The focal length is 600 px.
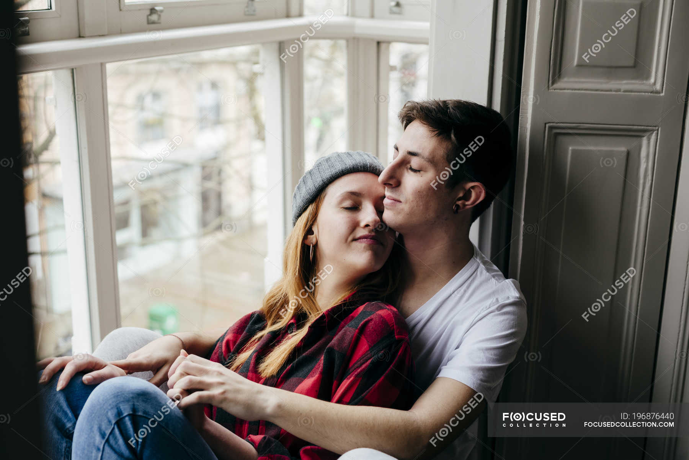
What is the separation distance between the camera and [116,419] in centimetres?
112

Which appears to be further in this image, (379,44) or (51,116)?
(379,44)

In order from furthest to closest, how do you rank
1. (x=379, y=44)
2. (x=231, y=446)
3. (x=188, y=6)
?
1. (x=379, y=44)
2. (x=188, y=6)
3. (x=231, y=446)

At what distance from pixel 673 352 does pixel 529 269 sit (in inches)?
16.5

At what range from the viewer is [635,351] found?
162 cm

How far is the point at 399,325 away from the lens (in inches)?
52.5

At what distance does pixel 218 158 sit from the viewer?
3.13m

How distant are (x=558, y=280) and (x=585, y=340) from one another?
0.60 feet

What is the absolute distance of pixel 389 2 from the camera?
2.44 meters

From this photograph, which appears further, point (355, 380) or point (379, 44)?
point (379, 44)

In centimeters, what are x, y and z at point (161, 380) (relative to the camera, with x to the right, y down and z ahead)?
(-45, 37, 147)

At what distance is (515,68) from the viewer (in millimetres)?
1624

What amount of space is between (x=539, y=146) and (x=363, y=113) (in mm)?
1194

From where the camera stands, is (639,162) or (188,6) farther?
(188,6)

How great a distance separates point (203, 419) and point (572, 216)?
106cm

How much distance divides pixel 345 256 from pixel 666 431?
0.98 metres

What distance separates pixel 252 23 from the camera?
2119 millimetres

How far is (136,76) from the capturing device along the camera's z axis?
2820 mm

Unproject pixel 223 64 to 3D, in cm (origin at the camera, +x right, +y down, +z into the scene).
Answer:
(-54, -74, 270)

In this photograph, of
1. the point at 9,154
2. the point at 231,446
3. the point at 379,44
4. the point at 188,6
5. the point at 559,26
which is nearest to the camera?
the point at 9,154

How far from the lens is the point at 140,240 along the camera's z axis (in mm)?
3146

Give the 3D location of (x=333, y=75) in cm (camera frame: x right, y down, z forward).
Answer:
(-5, -67, 261)

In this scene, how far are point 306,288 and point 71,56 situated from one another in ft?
2.71
